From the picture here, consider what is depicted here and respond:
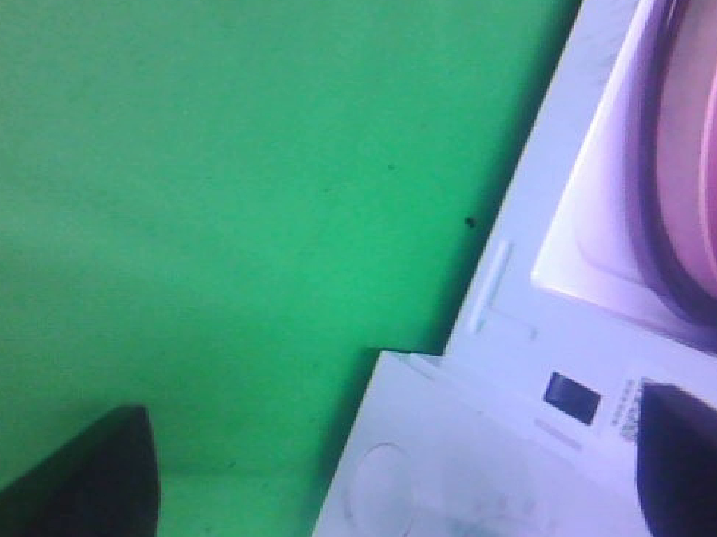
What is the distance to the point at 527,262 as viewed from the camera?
0.806 ft

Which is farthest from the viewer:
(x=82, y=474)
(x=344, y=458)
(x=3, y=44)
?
(x=344, y=458)

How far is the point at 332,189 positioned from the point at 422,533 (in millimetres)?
126

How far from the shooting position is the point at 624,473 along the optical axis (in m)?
0.203

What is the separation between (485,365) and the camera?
0.248 meters

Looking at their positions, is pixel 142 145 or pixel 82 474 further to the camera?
pixel 142 145

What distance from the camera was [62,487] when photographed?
91mm

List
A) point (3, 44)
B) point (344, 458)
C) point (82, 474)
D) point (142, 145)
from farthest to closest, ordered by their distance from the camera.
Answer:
point (344, 458), point (142, 145), point (3, 44), point (82, 474)

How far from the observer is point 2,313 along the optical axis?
0.221 meters

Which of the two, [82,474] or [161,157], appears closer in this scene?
[82,474]

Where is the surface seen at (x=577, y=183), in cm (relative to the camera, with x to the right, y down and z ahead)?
(7.5, -2.9, 24.8)

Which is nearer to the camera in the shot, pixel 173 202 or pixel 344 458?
pixel 173 202

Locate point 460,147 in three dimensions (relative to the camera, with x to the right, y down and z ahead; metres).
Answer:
(0.043, -0.051, 0.305)

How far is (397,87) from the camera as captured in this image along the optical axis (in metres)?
0.279

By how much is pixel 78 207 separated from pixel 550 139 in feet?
0.515

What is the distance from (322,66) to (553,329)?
121 millimetres

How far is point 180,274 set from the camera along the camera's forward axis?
25.0cm

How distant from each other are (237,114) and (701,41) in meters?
0.157

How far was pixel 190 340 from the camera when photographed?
0.258m

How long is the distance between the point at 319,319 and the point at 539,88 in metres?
0.143

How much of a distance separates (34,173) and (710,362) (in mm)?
196

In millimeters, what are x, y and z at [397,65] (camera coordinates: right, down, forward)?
(15, -77, 276)

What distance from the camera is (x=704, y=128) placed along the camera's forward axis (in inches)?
9.62
